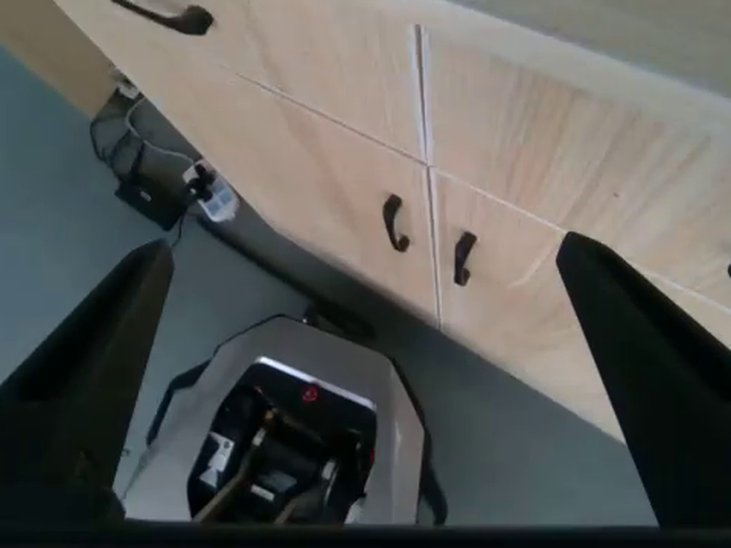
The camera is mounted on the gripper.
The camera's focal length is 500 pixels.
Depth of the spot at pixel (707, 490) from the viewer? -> 7.9 cm.
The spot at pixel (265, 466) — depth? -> 94.8 cm.
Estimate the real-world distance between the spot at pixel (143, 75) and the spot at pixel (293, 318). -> 60.0 cm.
